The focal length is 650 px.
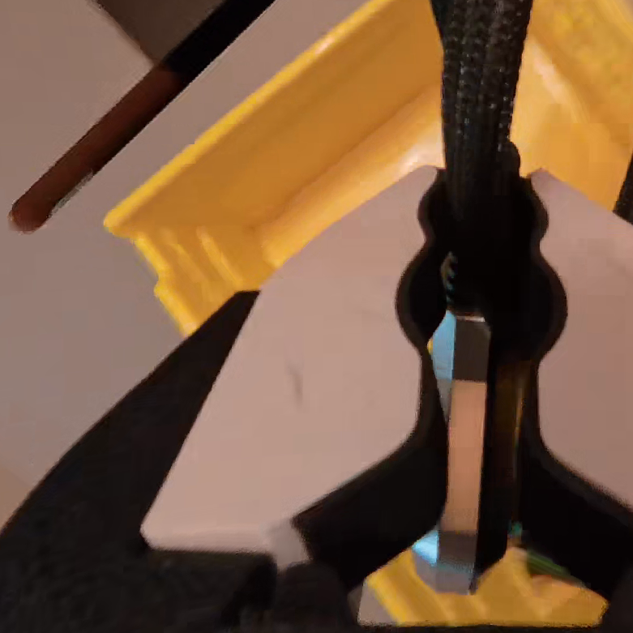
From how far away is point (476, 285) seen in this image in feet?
0.361

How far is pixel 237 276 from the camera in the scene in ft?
1.084

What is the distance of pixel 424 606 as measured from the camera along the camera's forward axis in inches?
11.09

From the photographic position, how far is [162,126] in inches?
15.23

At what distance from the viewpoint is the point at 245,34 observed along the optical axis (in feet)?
1.206

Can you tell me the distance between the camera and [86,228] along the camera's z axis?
0.407m

